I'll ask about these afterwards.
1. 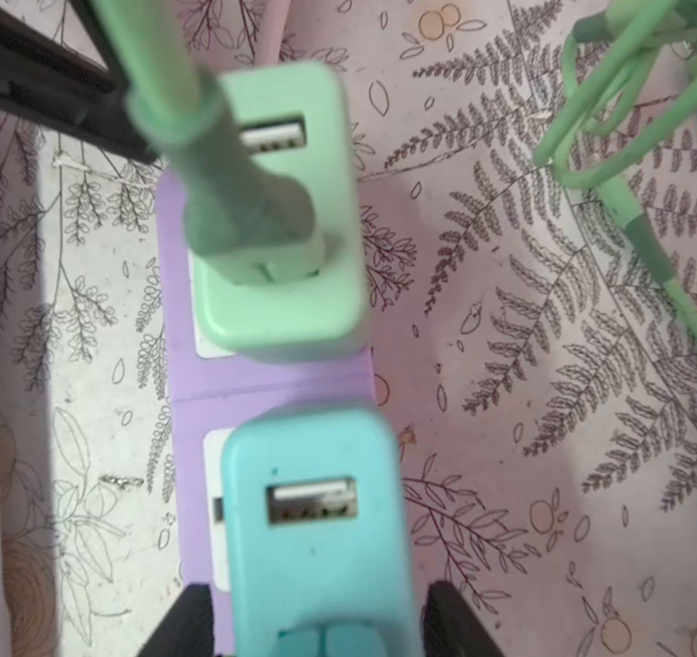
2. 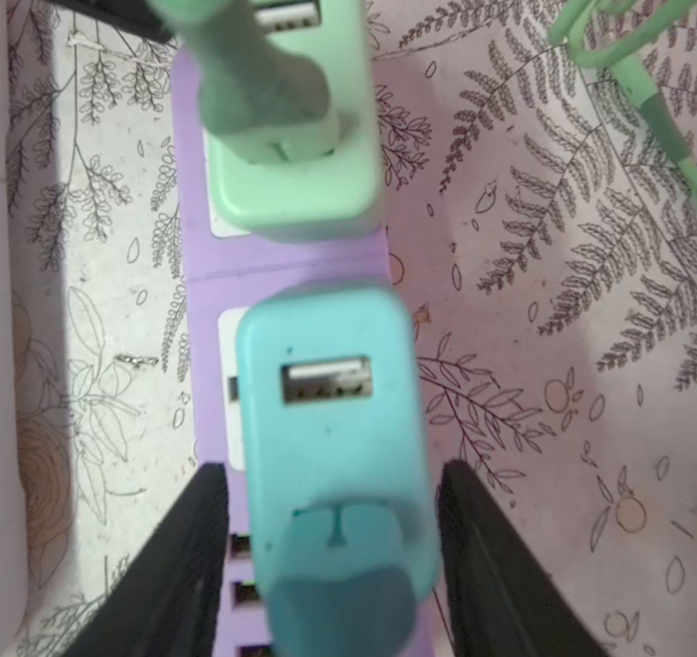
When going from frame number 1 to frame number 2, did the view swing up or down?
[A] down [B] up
A
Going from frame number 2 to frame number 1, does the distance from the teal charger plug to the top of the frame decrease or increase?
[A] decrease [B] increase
B
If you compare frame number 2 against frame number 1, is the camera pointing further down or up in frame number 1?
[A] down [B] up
B
